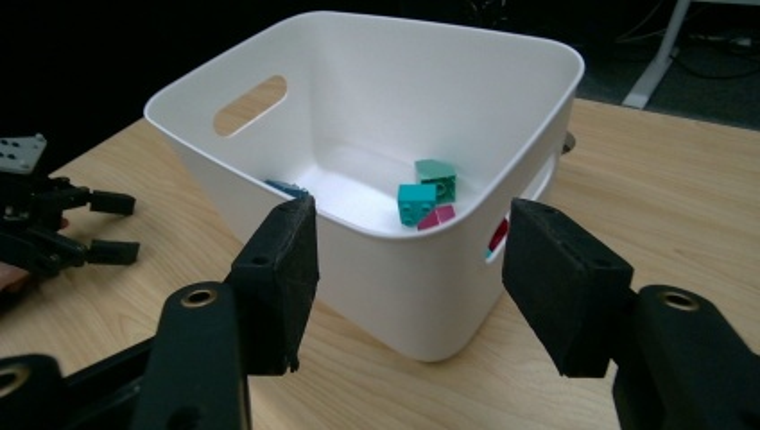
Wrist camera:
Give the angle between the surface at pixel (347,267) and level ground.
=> 87°
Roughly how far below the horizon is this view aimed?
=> 46°
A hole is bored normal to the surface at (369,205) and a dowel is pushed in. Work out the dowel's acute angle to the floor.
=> 88°
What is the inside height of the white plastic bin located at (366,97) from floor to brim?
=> 14.1 centimetres
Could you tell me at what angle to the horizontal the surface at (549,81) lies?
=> 84°
